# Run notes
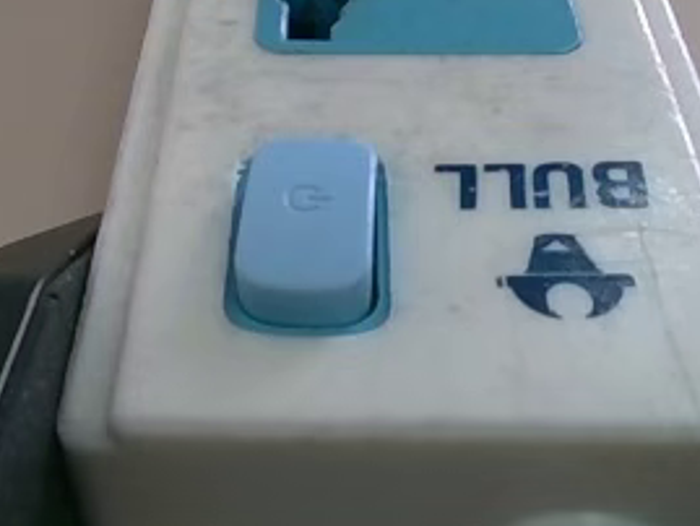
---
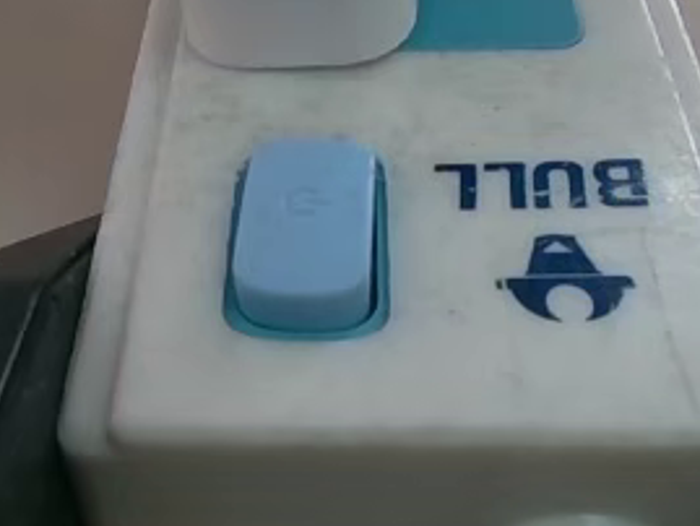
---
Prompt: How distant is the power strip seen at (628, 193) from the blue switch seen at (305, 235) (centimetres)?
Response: 3.0

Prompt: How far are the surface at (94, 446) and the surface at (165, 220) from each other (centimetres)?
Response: 2.3

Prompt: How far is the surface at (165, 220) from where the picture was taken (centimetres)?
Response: 9.0

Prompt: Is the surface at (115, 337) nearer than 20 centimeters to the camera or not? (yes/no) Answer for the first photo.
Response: yes

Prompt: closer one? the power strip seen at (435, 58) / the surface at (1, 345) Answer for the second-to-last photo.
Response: surface at (1, 345)

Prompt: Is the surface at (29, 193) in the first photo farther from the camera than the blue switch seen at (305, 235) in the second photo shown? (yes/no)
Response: yes

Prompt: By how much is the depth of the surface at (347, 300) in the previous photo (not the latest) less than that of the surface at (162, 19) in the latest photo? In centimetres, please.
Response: 2.1

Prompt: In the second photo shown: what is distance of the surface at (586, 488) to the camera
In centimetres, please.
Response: 7.9

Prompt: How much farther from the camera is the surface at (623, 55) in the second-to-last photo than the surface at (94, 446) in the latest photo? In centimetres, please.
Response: 2.2

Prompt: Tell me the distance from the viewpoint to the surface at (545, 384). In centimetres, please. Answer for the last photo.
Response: 7.8

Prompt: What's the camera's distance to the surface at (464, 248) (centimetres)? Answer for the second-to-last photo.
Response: 8.2

